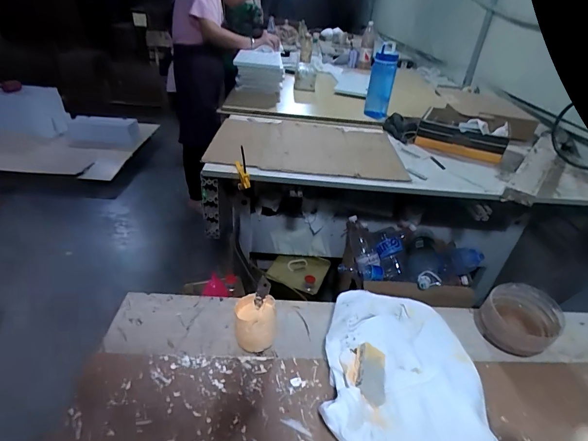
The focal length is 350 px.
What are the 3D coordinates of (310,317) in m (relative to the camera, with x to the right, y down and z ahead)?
(0.027, 0.160, 0.570)

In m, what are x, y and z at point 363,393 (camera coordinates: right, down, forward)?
(0.084, 0.208, 0.417)

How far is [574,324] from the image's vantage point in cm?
60.2

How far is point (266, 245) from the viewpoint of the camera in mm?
1610

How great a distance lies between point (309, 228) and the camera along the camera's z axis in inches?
60.73

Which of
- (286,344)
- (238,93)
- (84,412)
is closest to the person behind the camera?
(84,412)

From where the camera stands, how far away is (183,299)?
0.575 metres

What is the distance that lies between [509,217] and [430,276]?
22.35 inches

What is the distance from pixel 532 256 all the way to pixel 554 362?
1.385m

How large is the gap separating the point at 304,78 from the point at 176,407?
1829 millimetres

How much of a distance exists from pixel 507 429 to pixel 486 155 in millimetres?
1062

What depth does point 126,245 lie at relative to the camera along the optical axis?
2402 mm

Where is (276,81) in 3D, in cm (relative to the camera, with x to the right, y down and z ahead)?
(-8.8, -69.1, 172.7)

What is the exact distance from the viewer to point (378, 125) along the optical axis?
1.541 meters

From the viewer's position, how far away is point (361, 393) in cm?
41.4

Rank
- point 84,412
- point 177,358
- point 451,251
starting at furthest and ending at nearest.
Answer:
point 451,251 → point 177,358 → point 84,412

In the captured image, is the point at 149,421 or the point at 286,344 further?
the point at 286,344

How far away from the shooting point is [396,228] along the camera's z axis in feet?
4.818

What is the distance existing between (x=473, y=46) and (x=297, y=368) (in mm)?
2440

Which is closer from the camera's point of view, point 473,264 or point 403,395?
point 403,395

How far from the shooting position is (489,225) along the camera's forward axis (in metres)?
1.527

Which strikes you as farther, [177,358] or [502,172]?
[502,172]

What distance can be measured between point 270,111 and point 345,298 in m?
1.214
